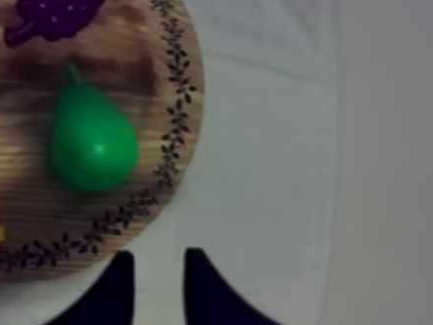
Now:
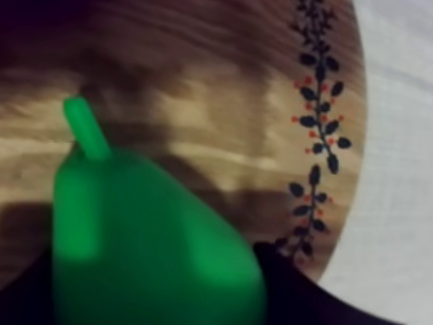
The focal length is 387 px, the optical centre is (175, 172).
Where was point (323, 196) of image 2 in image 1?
[185, 114]
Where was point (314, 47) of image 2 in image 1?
[173, 46]
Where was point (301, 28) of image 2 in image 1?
[166, 38]
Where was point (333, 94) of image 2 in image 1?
[184, 66]
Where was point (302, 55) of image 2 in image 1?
[168, 50]
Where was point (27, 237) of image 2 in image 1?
[46, 136]
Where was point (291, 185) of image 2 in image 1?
[168, 109]
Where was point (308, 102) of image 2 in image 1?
[172, 70]
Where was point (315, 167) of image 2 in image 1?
[179, 100]
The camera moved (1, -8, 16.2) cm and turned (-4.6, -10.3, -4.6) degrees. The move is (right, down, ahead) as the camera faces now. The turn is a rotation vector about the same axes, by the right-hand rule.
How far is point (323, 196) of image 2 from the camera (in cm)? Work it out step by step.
Same point in image 1: (185, 114)
Lens distortion: too large to triangulate
Estimated depth ≈ 14.5 cm
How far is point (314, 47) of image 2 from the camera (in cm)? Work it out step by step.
Same point in image 1: (173, 46)
Lens distortion: too large to triangulate
Estimated depth ≈ 13.3 cm
